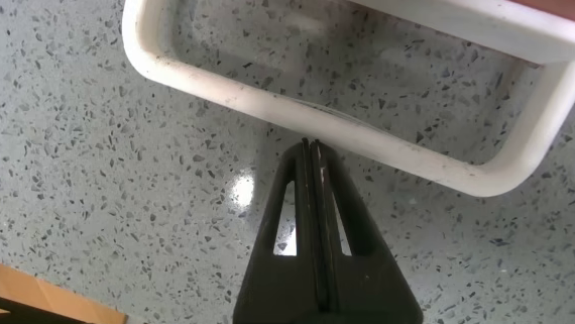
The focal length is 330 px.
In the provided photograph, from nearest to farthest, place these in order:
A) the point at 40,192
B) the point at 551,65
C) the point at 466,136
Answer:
1. the point at 551,65
2. the point at 466,136
3. the point at 40,192

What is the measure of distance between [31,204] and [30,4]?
97 mm

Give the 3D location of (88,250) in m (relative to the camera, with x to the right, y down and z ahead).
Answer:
(-0.103, 0.046, 0.166)

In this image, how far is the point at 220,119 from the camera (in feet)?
0.488

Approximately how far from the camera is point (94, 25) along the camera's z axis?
148 millimetres

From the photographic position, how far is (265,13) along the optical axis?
140mm

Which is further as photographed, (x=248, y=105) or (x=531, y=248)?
(x=531, y=248)

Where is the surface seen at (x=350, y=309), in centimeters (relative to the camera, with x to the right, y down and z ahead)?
(1.3, 3.0, 6.7)

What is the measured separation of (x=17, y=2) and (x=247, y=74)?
0.370ft

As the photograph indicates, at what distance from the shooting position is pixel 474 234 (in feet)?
0.480

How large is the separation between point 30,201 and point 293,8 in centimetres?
16.1

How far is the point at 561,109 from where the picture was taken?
103 mm

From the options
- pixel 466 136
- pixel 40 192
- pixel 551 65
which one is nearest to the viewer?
pixel 551 65

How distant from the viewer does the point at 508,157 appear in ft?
0.360

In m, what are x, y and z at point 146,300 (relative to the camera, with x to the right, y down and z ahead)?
(-0.073, 0.072, 0.168)

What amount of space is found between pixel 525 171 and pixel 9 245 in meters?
0.238

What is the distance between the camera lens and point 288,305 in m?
0.070

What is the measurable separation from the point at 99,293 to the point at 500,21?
8.18 inches

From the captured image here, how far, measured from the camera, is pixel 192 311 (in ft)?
0.545

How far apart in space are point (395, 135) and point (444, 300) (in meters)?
0.081

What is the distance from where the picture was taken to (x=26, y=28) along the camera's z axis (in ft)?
0.495

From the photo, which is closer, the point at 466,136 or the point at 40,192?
the point at 466,136

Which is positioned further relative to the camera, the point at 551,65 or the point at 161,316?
the point at 161,316
